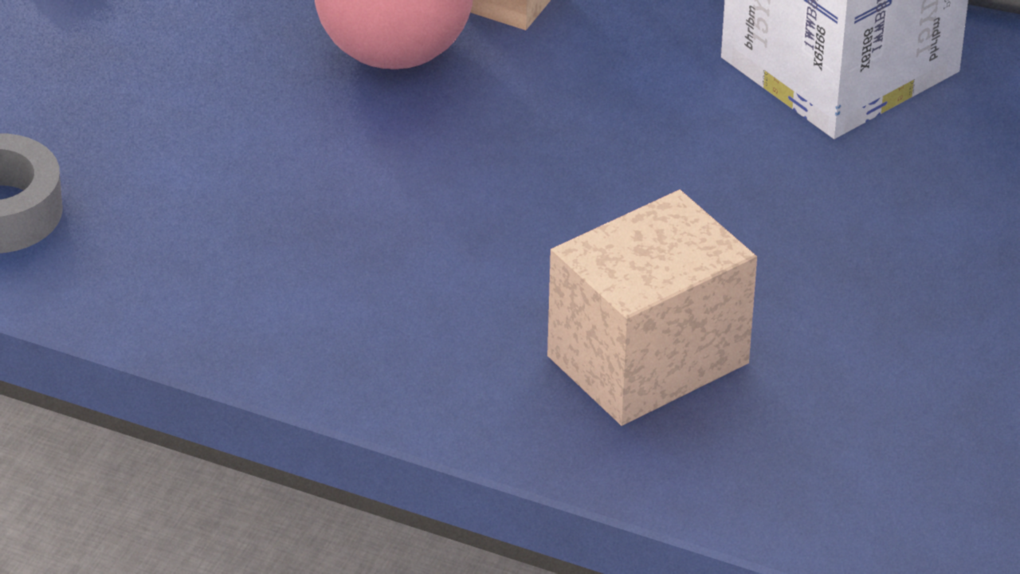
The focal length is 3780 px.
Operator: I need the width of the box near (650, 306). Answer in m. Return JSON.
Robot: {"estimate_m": 0.09}
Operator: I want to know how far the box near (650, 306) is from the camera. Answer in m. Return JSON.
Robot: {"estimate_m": 1.39}
